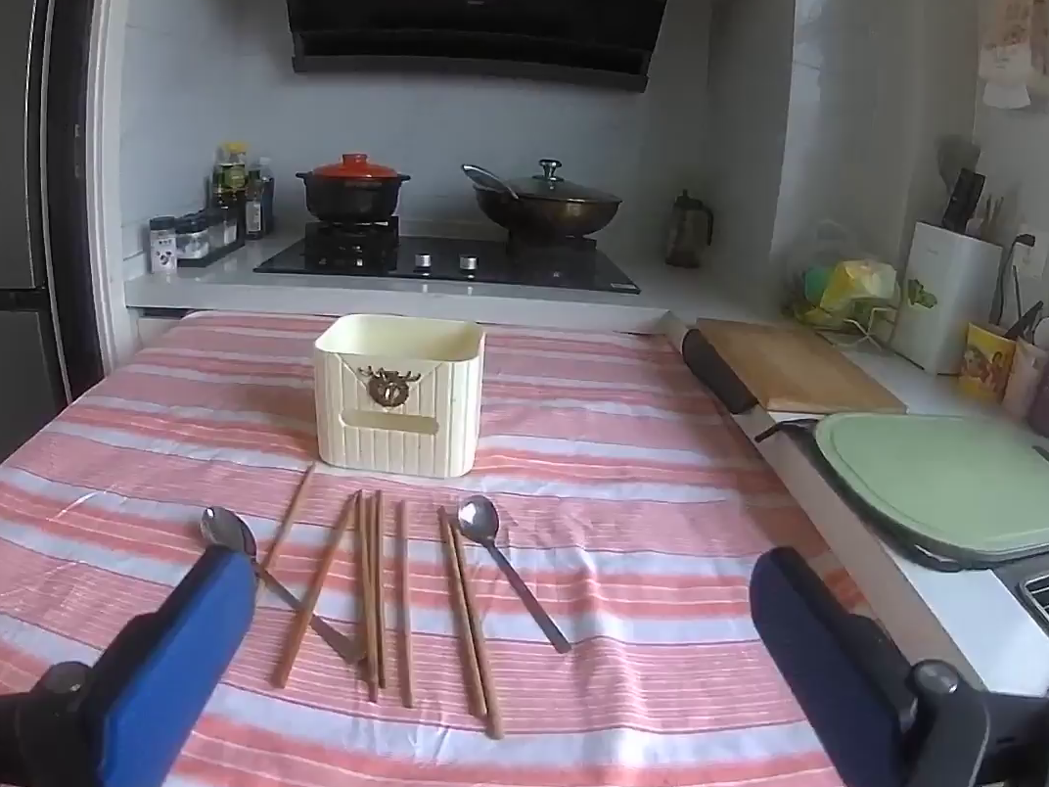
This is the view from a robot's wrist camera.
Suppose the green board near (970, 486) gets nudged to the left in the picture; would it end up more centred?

yes

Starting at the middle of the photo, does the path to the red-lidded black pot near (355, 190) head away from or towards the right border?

away from

